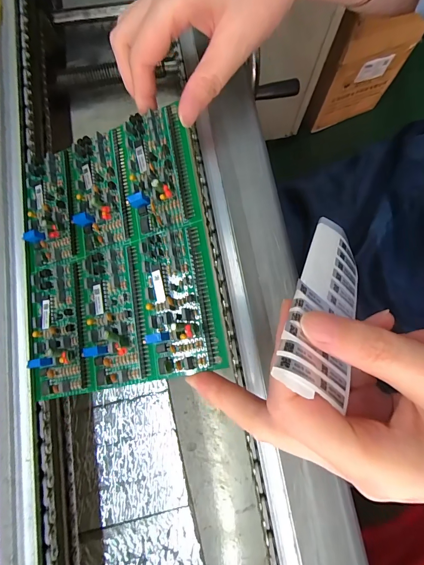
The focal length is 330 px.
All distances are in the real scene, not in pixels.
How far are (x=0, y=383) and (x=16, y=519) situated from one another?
0.244ft

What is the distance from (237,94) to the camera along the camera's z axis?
23.6 centimetres

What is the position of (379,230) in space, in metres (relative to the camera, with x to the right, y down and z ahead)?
(0.186, -0.058, 0.364)

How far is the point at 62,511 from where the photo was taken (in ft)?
0.690

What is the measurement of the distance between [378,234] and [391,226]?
15 mm

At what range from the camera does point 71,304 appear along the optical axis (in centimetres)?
21.1

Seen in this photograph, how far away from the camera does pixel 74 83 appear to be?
35.2 centimetres

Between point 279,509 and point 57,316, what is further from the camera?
point 57,316

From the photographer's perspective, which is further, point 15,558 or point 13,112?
point 13,112

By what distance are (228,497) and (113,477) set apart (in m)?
0.101

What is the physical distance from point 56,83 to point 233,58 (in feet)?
0.821

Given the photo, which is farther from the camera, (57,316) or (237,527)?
(237,527)

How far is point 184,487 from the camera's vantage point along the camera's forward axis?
0.933 feet

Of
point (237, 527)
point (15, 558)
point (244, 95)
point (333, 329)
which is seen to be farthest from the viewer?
point (237, 527)

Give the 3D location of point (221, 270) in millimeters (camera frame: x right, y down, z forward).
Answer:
(6, -9, 231)

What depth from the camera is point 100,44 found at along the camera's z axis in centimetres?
39.3

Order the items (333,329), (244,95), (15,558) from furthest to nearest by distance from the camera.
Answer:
(244,95) > (15,558) > (333,329)

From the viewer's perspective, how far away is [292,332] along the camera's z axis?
0.126 metres

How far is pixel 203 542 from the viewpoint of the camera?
0.280m

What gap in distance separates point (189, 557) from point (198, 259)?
0.251 m

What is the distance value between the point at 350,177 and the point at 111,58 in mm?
324

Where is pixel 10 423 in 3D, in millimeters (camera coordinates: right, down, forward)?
(-118, 83, 198)

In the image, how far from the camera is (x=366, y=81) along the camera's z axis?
0.954 meters
